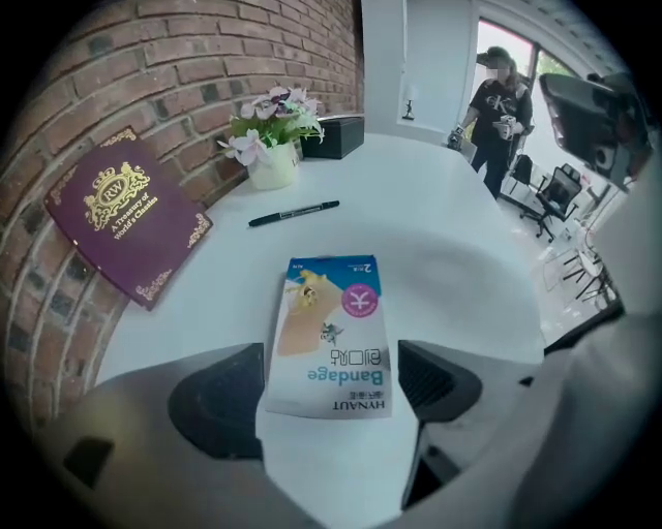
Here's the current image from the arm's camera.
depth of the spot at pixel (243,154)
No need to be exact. 198mm.
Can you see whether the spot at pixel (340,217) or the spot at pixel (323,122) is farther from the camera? The spot at pixel (323,122).
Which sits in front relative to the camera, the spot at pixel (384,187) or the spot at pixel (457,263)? The spot at pixel (457,263).
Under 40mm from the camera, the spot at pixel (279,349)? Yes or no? No.
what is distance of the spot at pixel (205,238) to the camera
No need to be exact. 215mm.
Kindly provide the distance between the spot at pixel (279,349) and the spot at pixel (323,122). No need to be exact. 453mm.
